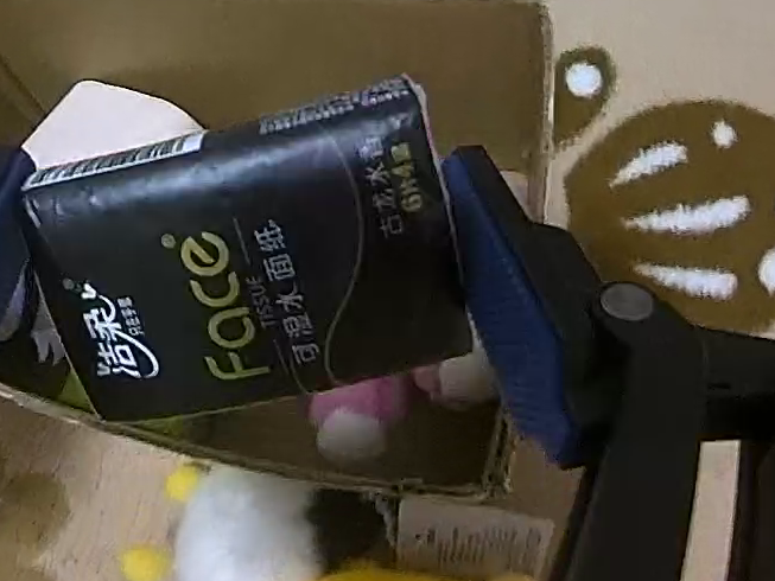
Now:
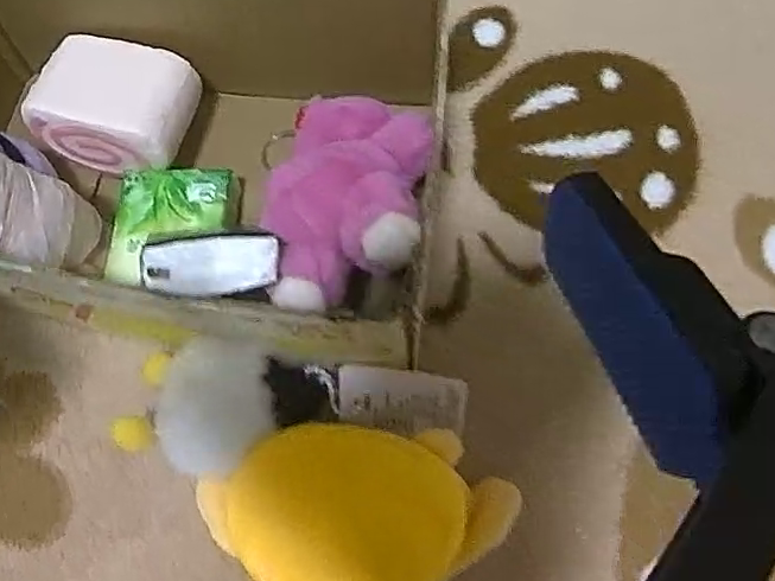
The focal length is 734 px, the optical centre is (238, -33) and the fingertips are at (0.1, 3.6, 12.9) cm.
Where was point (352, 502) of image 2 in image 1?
out of view
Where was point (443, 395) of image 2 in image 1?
[522, 530]
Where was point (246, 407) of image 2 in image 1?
[283, 545]
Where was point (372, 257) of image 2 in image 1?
[450, 392]
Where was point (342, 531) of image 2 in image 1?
out of view
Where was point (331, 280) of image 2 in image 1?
[394, 409]
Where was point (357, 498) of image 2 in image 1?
out of view
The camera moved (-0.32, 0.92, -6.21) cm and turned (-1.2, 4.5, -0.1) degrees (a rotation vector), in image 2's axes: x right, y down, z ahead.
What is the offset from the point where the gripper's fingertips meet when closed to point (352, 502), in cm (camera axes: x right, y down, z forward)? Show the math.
Same point in image 1: out of view, so can't triangulate
Depth by eye ≈ 19.9 cm
Right of the camera ≈ 3.9 cm
Down from the camera ≈ 18.3 cm
From the fingertips = (right, down, depth) - fingertips = (3.9, 18.3, 19.9) - (0.1, 3.6, 12.9) = (3.8, 14.7, 7.0) cm
Between the fingers? no
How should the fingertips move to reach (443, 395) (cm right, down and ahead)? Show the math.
Same point in image 1: (522, 530)
Lens distortion: too large to triangulate
Depth by eye ≈ 23.5 cm
Right of the camera ≈ 7.7 cm
Down from the camera ≈ 16.2 cm
From the fingertips = (right, down, depth) - fingertips = (7.7, 16.2, 23.5) - (0.1, 3.6, 12.9) = (7.6, 12.6, 10.6) cm
Between the fingers? no
